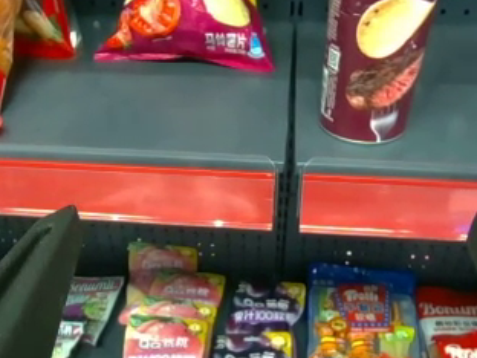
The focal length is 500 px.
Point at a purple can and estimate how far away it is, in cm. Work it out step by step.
Location: (378, 49)
Endpoints: (328, 47), (422, 56)
Size in the image = sqrt((422 - 328)^2 + (56 - 47)^2) = 94 px
Physical size ≈ 6.1 cm
Distance from the camera = focal length * physical size / size in the image = 500 * 6.1 / 94 = 32.4 cm
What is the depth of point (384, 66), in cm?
32.0
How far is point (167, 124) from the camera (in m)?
0.376
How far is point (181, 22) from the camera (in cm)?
43.7
